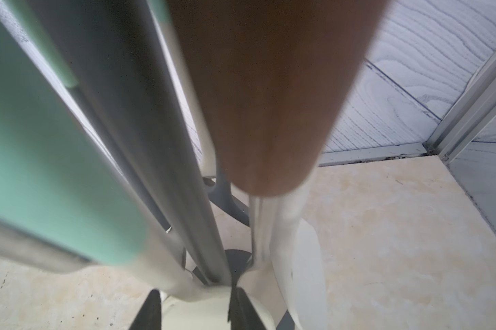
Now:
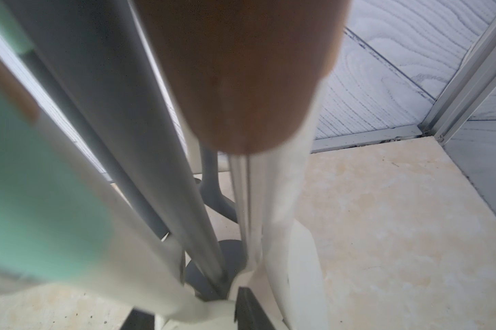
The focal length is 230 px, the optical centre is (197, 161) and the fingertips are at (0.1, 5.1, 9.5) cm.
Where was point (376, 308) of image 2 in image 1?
[377, 324]
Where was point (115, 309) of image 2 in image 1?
[121, 312]
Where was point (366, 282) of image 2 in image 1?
[367, 297]
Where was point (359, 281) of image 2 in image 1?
[361, 296]
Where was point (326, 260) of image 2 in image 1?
[328, 273]
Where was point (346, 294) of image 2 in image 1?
[347, 308]
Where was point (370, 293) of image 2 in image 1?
[370, 308]
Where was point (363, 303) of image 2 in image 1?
[363, 318]
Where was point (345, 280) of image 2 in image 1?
[347, 294]
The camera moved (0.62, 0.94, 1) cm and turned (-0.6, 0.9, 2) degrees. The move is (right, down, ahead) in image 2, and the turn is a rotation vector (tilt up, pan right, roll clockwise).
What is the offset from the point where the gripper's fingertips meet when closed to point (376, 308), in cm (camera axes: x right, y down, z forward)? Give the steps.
Match in image 1: (377, 324)
Lens distortion: small
Without the rotation = (377, 324) rotated by (0.6, -0.9, -2) degrees = (375, 312)
Parallax in y = 312 - 308 = 4 px, too small to triangulate
Depth by eye ≈ 24.6 cm
Right of the camera ≈ 19.3 cm
Down from the camera ≈ 14.7 cm
From the fingertips = (right, down, depth) - fingertips = (19.3, 14.7, 24.6) - (0.1, 5.1, 9.5) = (19.2, 9.6, 15.1) cm
Between the fingers? no
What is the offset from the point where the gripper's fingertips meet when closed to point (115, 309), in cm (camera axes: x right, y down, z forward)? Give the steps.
Match in image 1: (121, 312)
Lens distortion: small
Without the rotation = (121, 312) rotated by (0.6, -0.9, -2) degrees = (123, 312)
Parallax in x = 123 - 115 = 8 px, too small to triangulate
Depth by eye ≈ 30.0 cm
Right of the camera ≈ -10.7 cm
Down from the camera ≈ 18.0 cm
From the fingertips = (right, down, depth) - fingertips = (-10.7, 18.0, 30.0) - (0.1, 5.1, 9.5) = (-10.8, 12.9, 20.5) cm
Between the fingers? no
